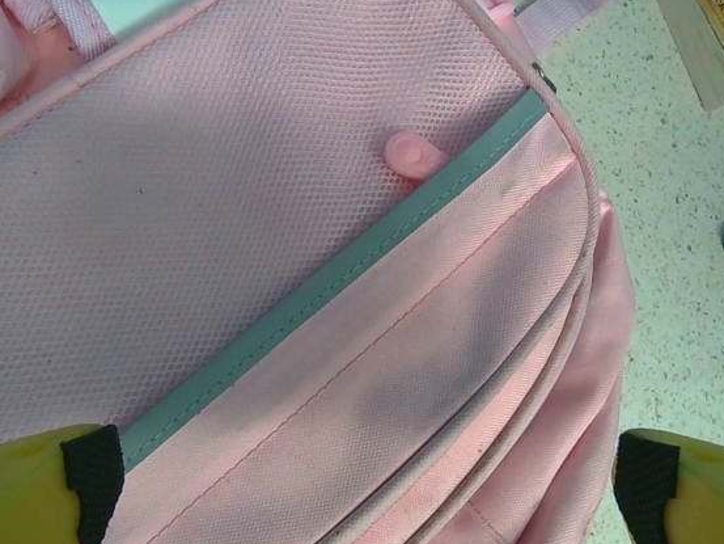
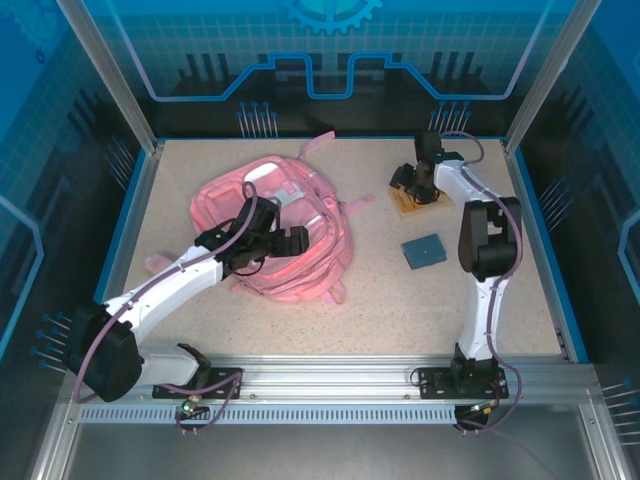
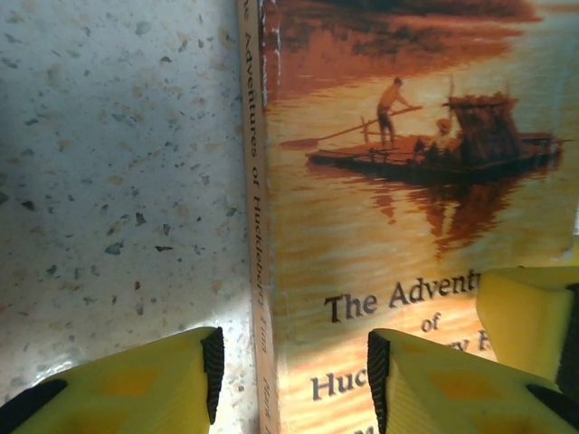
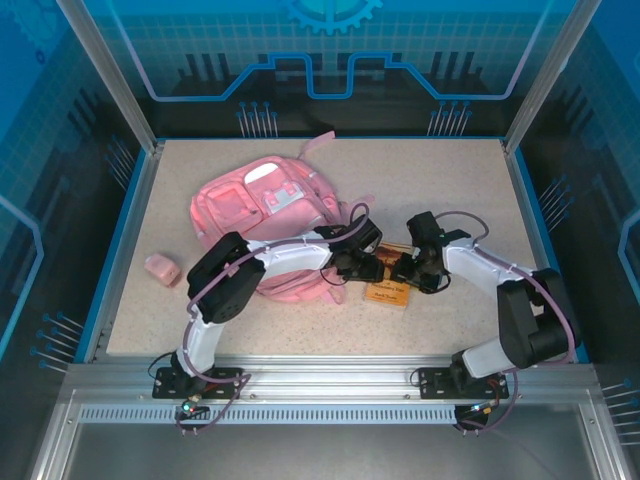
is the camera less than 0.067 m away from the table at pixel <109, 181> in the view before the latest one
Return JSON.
{"answer": false}
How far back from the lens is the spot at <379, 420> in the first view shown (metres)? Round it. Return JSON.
{"answer_m": 0.15}
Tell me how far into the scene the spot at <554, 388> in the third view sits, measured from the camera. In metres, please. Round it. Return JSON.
{"answer_m": 0.06}
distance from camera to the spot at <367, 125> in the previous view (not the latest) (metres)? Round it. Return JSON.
{"answer_m": 0.09}
